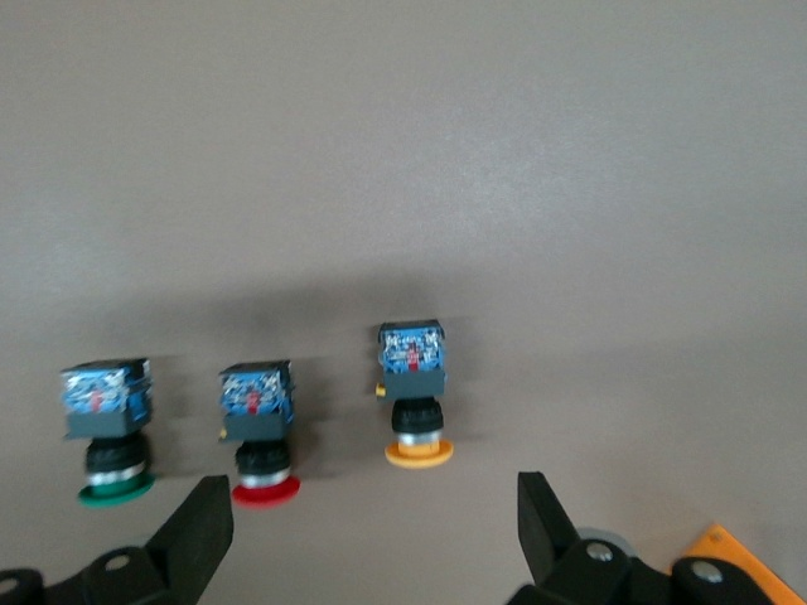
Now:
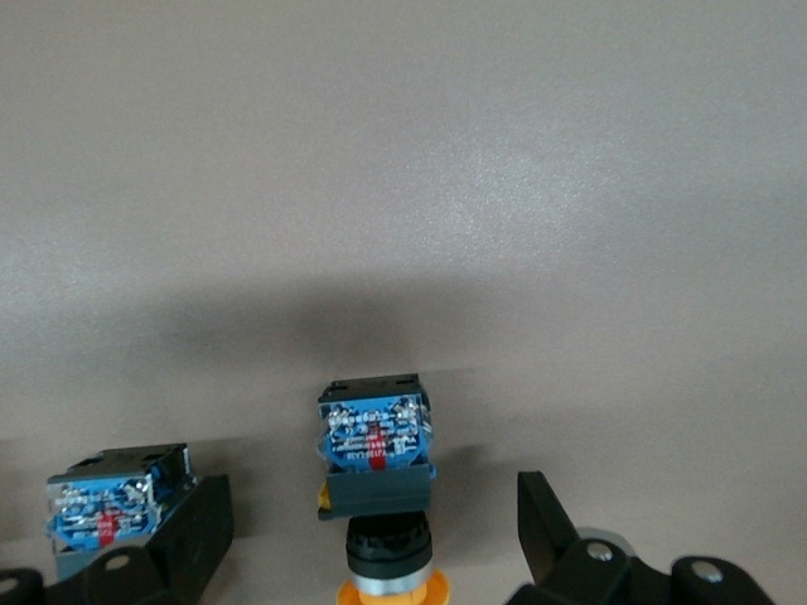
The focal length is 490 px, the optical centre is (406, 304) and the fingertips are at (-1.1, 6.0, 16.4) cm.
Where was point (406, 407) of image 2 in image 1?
[431, 335]
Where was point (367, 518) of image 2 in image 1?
[406, 400]
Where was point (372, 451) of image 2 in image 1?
[410, 360]
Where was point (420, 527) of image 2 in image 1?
[436, 407]
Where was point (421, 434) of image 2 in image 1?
[440, 351]
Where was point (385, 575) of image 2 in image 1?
[415, 432]
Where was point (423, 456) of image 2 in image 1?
[440, 365]
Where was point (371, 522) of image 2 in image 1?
[408, 402]
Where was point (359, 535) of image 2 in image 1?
[401, 410]
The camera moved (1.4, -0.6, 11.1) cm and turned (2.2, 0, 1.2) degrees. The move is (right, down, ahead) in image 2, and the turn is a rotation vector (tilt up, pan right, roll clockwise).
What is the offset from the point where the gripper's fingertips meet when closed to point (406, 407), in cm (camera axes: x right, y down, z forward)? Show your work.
Match in image 1: (431, 335)
Lens distortion: small
Without the rotation = (431, 335) rotated by (-2.2, 0, -1.2) degrees = (432, 353)
Shift in y = 353 − 407 = -54 px
Pixels from centre = 353 − 304 = 49 px
Depth = (focal length × move down − pixels from centre × move ahead) ÷ shift = (490 × (-0.6) − 49 × 11.1) ÷ (-54) = (-294 − 543.9) ÷ (-54) = -837.9 ÷ (-54) = 15.5 cm
Right of the camera = (x − centre x) × depth ÷ focal length = (406 − 406) × 15.5 ÷ 490 = 0.0 cm
Down from the camera = (y − centre y) × depth ÷ focal length = (407 − 304) × 15.5 ÷ 490 = 3.3 cm
From the fingertips = (right, down, depth) − fingertips = (0.0, 3.3, 15.5) − (-1.1, 6.0, 16.4) = (1.1, -2.7, -0.9) cm
Between the fingers? no
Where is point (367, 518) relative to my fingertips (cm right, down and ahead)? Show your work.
Match in image 1: (406, 400)
Lens distortion: small
Without the rotation = (406, 400) rotated by (-2.2, 0, -1.2) degrees = (408, 420)
Shift in y = 420 − 518 = -98 px
Pixels from centre = 420 − 304 = 116 px
Depth = (focal length × move down − pixels from centre × move ahead) ÷ shift = (490 × (-0.6) − 116 × 11.1) ÷ (-98) = (-294 − 1287.6) ÷ (-98) = -1581.6 ÷ (-98) = 16.1 cm
Right of the camera = (x − centre x) × depth ÷ focal length = (367 − 406) × 16.1 ÷ 490 = -1.3 cm
Down from the camera = (y − centre y) × depth ÷ focal length = (518 − 304) × 16.1 ÷ 490 = 7.0 cm
From the fingertips = (right, down, depth) − fingertips = (-1.3, 7.0, 16.1) − (-1.1, 6.0, 16.4) = (-0.2, 1.0, -0.3) cm
Between the fingers? maybe
